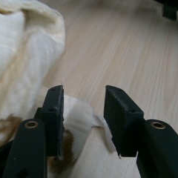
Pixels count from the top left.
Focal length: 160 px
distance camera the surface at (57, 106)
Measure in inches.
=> Approximately 3.0 in.
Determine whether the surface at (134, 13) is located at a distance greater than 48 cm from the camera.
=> no
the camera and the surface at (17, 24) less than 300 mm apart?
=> yes
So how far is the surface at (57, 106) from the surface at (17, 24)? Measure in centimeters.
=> Around 10.3 cm.
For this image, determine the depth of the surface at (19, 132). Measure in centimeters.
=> I'd say 6.1 cm.
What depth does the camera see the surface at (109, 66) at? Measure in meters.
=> I'd say 0.175 m.
